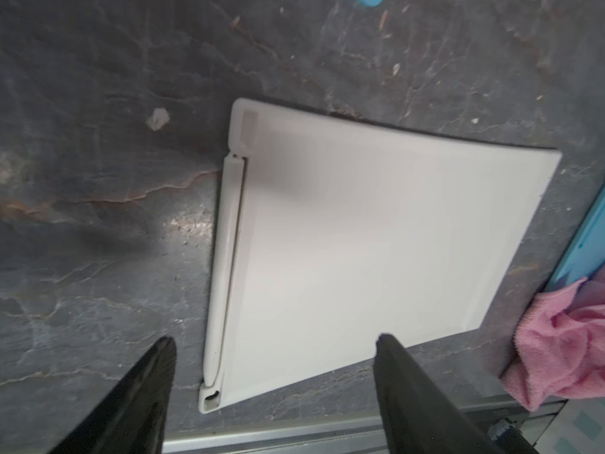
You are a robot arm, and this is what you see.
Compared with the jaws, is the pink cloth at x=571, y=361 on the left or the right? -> Right
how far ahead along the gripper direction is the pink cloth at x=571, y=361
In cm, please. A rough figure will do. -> 13 centimeters
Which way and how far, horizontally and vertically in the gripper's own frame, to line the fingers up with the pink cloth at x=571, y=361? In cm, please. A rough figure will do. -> Right by 31 centimeters; down by 20 centimeters
